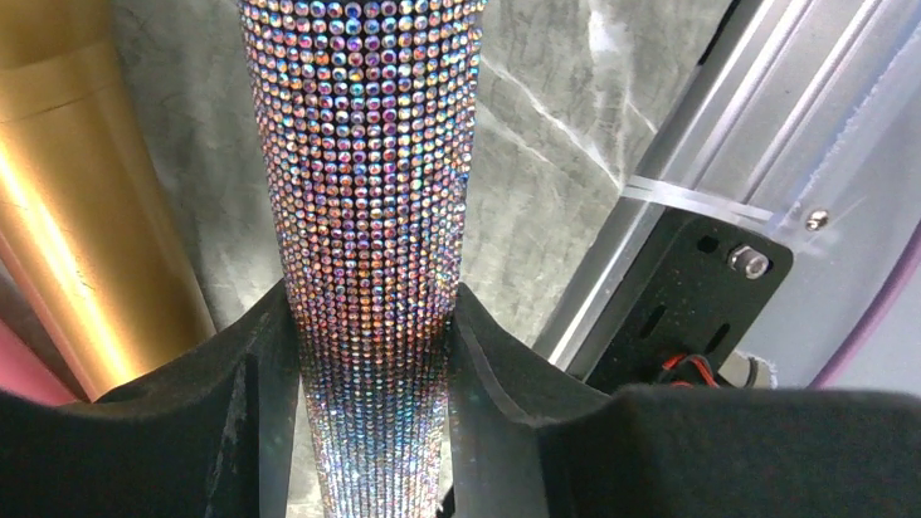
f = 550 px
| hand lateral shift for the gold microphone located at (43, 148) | left by 5.9cm |
